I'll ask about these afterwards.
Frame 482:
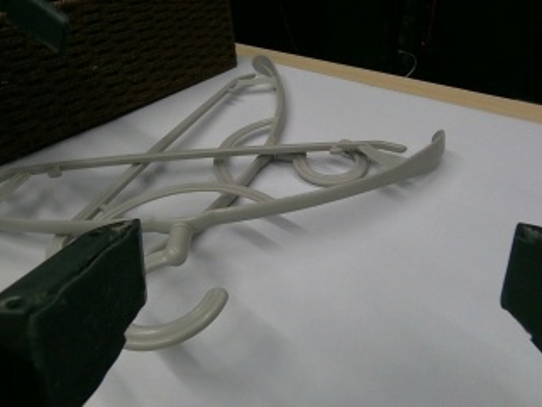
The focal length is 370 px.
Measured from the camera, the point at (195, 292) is 22.9 centimeters away.
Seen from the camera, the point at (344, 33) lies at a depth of 149.4 centimeters.
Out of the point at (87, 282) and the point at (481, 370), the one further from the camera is the point at (481, 370).
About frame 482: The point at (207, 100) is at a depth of 42.2 centimeters.
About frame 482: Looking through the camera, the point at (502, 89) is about 123.9 centimeters away.
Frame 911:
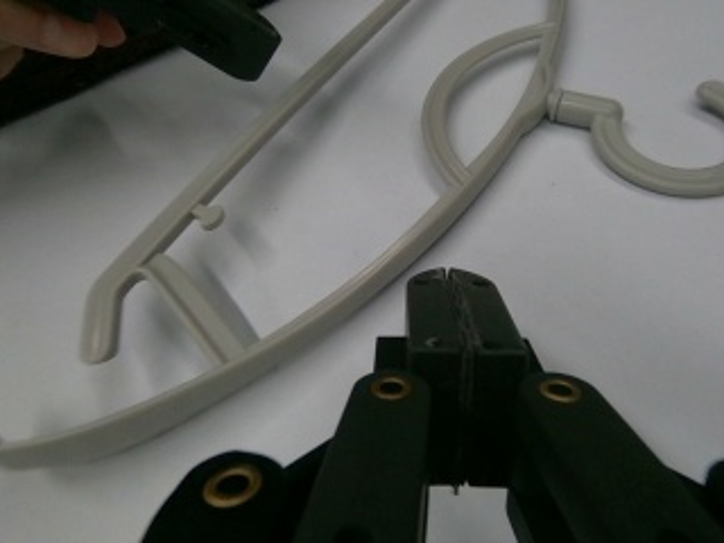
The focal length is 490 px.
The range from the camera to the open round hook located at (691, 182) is 16.6 centimeters.
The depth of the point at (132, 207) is 22.4 centimeters.
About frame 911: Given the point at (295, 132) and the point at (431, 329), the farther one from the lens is the point at (295, 132).
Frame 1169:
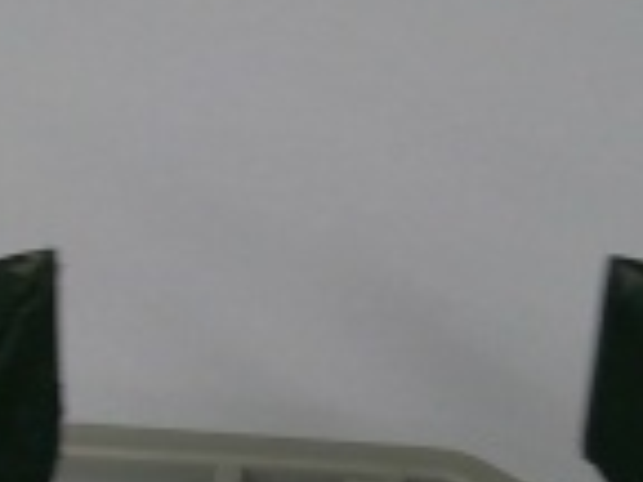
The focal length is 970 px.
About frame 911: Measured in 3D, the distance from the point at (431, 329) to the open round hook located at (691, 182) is 13.9 centimeters.
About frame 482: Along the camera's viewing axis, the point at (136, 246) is 8.0 centimeters out.
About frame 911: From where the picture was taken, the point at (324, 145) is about 22.3 centimeters away.
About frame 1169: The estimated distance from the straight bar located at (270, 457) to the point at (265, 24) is 13.0 centimeters.
